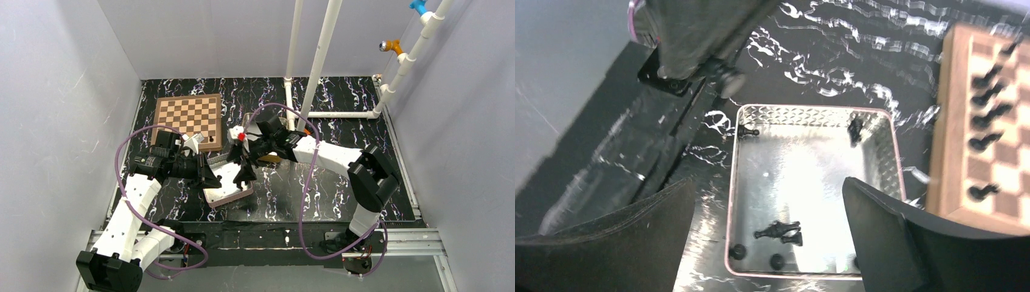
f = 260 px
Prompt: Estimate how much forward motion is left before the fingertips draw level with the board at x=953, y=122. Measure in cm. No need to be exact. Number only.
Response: 15

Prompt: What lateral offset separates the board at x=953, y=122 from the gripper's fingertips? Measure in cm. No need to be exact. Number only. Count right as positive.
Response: 23

